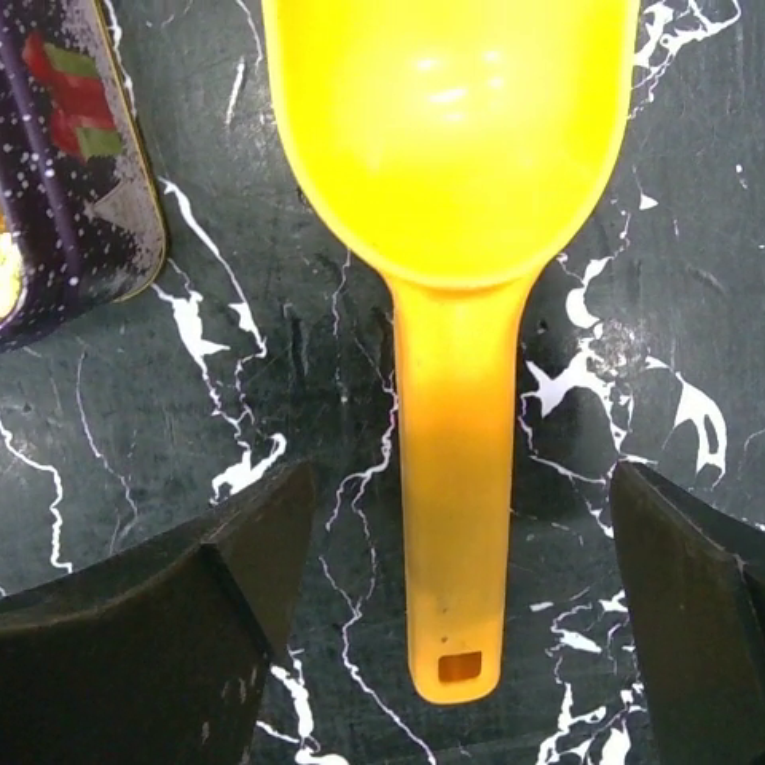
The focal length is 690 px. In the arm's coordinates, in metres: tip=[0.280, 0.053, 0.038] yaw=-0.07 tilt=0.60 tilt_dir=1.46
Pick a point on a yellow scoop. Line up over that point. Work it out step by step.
Yellow scoop: pixel (451, 102)
Going straight down, the gripper lands at: (461, 478)
Offset right in the image ≈ -0.001 m
Offset up in the image ≈ 0.075 m
Image right, in the arm's axes = (cos(yaw), sin(yaw)) = (cos(-0.07), sin(-0.07)) = (0.998, -0.070)
Image up, in the arm's axes = (-sin(yaw), cos(yaw)) = (0.070, 0.998)
Move = offset right × image right + offset up × image up = -0.001 × (0.998, -0.070) + 0.075 × (0.070, 0.998) = (0.004, 0.075) m
Target = tip + move = (0.280, 0.053) + (0.004, 0.075) = (0.284, 0.128) m
Distance to move = √(0.004² + 0.075²) = 0.075 m
Lined up before the move (within 0.02 m)? 0.075 ≥ 0.02, so no
